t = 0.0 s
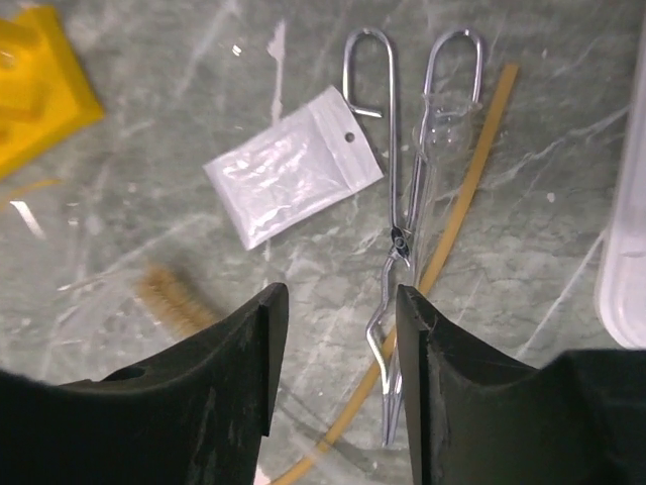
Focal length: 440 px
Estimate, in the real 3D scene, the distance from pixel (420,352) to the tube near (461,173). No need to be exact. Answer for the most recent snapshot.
Best guess: 6 inches.
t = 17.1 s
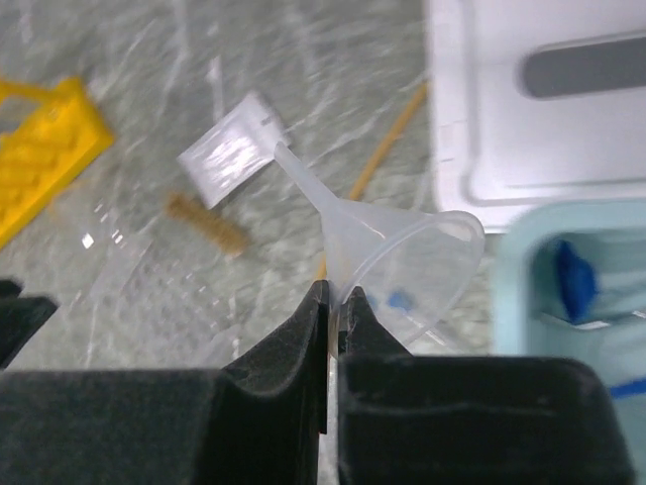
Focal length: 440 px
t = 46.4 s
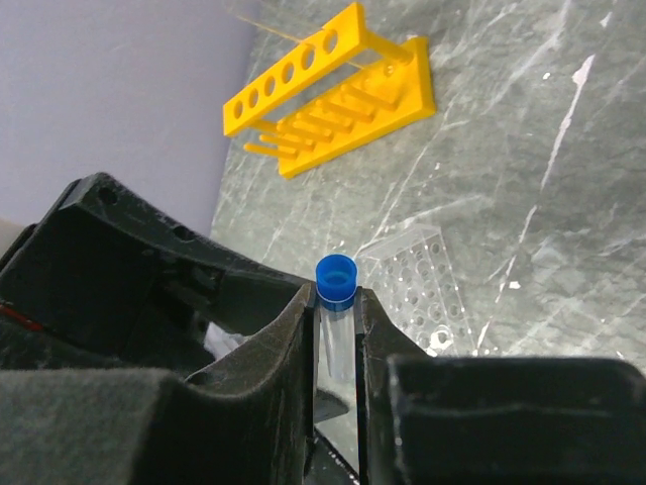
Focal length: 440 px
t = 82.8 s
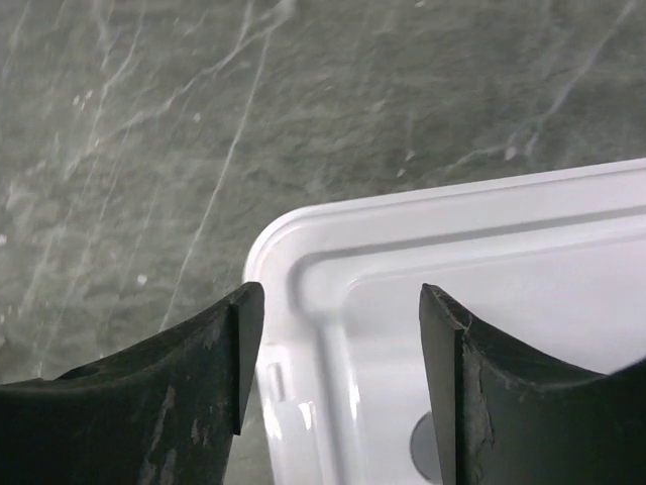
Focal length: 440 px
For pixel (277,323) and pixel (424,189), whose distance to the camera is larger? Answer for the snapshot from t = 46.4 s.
Looks like pixel (424,189).
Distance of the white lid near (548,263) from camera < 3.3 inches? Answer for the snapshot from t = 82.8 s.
no
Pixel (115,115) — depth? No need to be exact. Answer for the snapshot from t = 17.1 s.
Around 18 inches.
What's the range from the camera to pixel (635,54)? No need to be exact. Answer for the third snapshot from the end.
It's roughly 10 inches from the lens.
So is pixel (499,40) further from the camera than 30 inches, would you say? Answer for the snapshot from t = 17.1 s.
no
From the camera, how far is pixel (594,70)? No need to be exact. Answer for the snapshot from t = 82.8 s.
Depth: 13 inches.
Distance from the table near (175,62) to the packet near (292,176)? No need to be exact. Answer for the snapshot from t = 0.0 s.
roughly 4 inches
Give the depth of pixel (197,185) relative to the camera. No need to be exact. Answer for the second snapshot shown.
Roughly 16 inches.
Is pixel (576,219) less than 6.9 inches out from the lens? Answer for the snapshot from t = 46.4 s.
no
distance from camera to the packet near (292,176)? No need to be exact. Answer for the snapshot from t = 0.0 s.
It's roughly 10 inches from the lens.
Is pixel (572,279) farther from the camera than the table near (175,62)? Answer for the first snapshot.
no
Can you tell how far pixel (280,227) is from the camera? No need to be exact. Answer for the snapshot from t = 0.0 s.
I'd estimate 11 inches.
